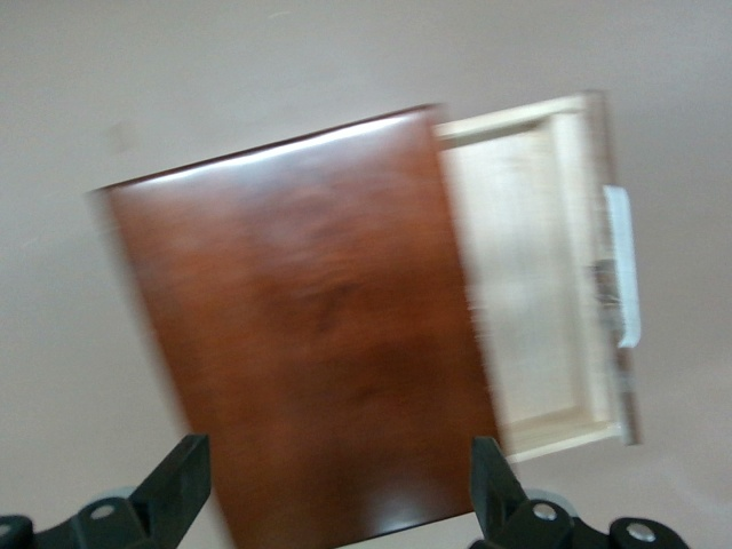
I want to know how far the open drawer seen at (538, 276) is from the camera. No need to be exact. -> Around 466 millimeters.
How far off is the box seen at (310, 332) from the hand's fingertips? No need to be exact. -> Around 189 millimeters to the box.
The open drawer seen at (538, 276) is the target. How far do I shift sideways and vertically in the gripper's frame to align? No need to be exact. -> It's 187 millimeters right and 39 millimeters up.
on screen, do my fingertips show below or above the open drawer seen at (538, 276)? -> In the image, the fingertips are below the open drawer seen at (538, 276).
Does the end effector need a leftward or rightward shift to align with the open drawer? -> Confirmed: right.
